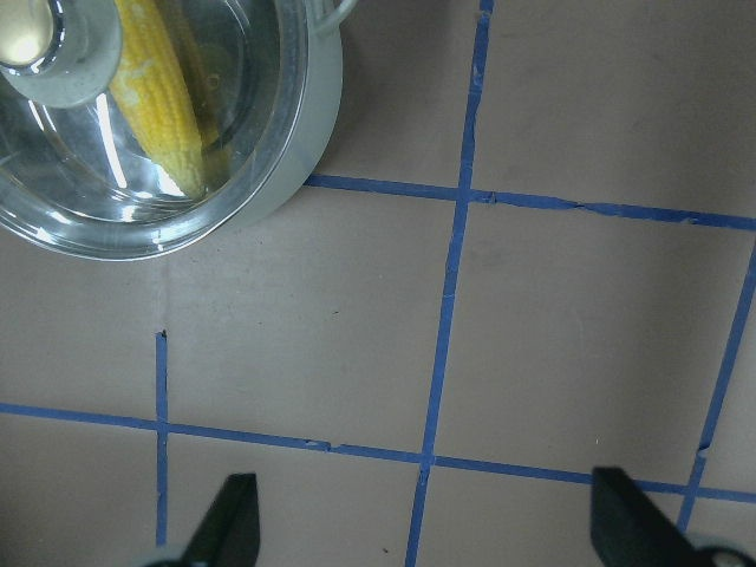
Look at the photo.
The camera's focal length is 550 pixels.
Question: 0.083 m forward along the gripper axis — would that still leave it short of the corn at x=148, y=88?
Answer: Yes.

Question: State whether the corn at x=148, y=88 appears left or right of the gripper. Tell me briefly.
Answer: My answer: left.

